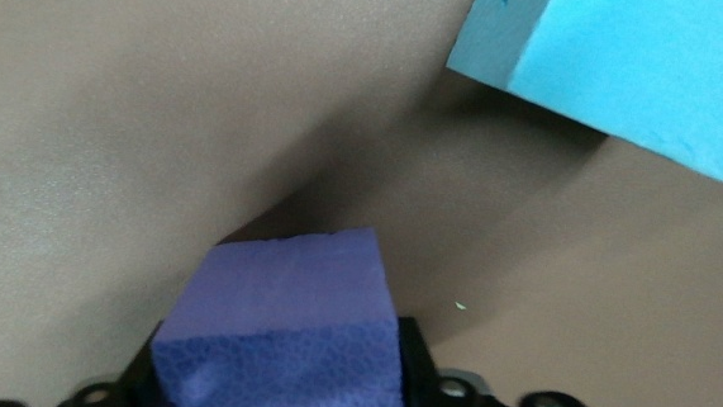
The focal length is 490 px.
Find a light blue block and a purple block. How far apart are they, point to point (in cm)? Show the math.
Light blue block: pixel (594, 20), depth ≈ 9.5 cm
Purple block: pixel (276, 346), depth ≈ 11.3 cm
Difference in the image plane ≈ 9.5 cm
Depth difference = 11.3 - 9.5 = 1.8 cm
Distance = √(difference in the image plane² + depth difference²) = √(9.5² + 1.8²) = 9.7 cm
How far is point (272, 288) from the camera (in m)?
0.133
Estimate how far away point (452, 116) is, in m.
0.159
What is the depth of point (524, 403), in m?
0.104
